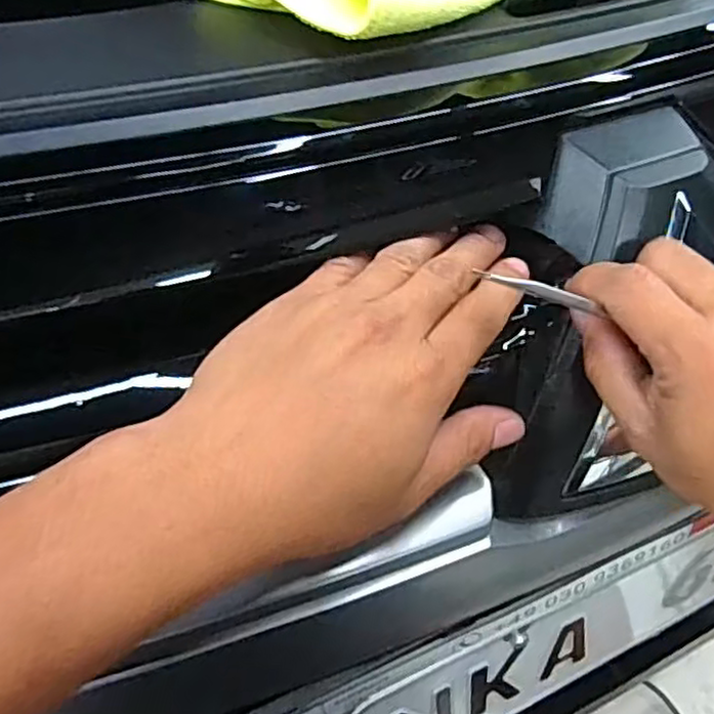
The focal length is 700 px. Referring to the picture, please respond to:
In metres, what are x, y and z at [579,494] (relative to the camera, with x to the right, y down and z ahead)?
(0.104, 0.063, 0.314)

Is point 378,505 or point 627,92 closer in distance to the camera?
point 378,505

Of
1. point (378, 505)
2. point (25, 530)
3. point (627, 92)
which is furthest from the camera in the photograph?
point (627, 92)

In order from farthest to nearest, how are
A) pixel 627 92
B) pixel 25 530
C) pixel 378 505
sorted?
pixel 627 92 → pixel 378 505 → pixel 25 530

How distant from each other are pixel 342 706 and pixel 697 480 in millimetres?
192

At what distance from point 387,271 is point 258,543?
0.11 metres

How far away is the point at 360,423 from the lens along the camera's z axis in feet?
0.76

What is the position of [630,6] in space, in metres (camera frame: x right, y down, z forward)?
(0.140, -0.179, 0.326)

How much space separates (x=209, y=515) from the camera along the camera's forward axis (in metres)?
0.22

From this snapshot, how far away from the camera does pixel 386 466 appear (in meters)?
0.24

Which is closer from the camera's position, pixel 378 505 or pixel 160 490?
pixel 160 490

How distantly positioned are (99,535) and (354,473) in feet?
0.24

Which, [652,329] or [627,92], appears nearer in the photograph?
[652,329]

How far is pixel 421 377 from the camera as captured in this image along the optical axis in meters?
0.24

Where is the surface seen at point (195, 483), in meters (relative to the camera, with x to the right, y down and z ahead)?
(-0.045, 0.036, 0.218)

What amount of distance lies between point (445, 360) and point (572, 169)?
0.11 m

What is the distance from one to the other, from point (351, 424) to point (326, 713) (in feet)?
0.55

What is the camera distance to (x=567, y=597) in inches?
13.82

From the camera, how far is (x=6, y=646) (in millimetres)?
201

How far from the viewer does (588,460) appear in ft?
1.02

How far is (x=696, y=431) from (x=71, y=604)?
19.5cm

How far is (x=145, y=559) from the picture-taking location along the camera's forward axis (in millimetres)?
210

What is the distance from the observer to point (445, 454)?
0.26m
